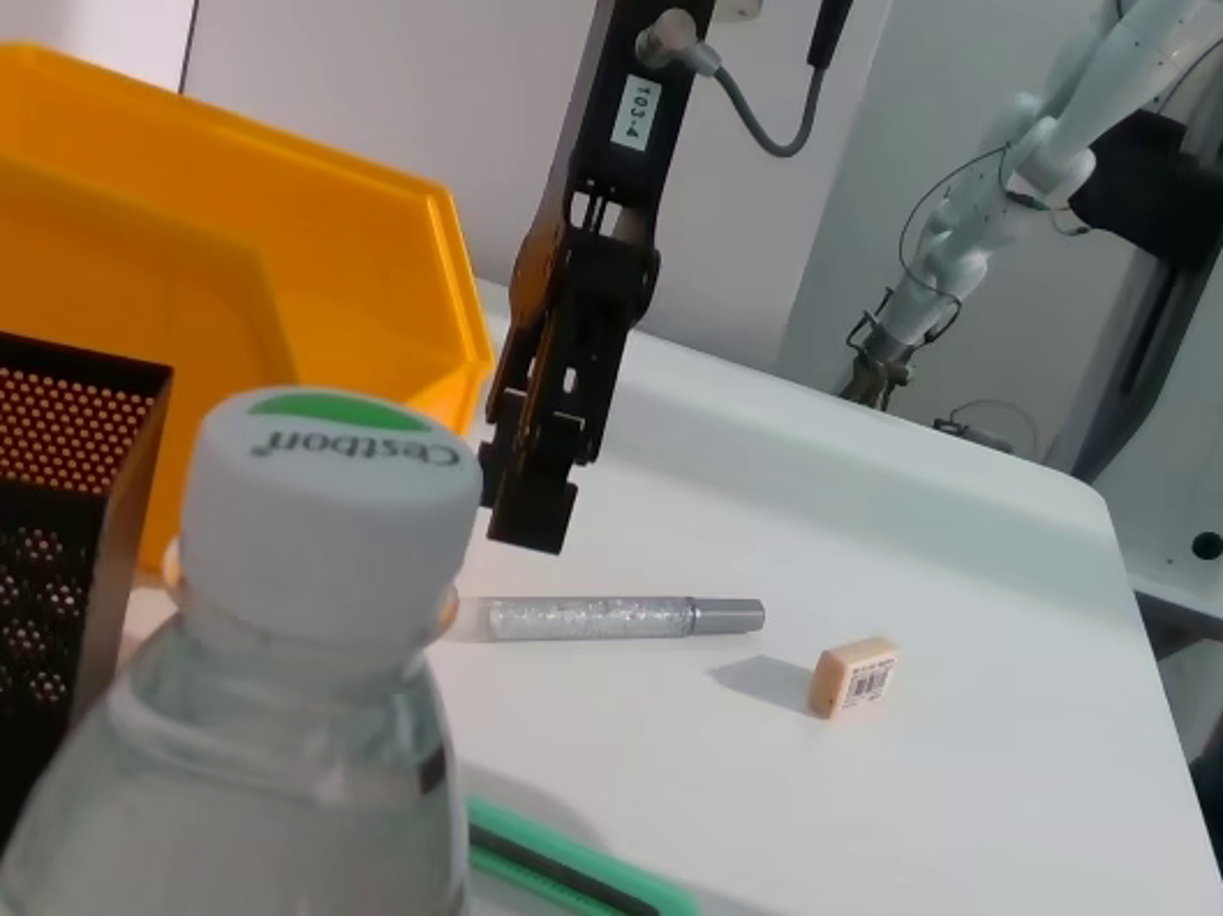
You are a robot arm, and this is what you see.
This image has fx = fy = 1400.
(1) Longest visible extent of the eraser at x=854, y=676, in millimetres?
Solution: around 35 millimetres
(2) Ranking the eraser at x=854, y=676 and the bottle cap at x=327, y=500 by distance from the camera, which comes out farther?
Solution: the eraser
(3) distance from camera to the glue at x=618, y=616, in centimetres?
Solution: around 49.0 centimetres
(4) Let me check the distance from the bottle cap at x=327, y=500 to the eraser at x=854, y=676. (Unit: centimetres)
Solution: around 36.0 centimetres
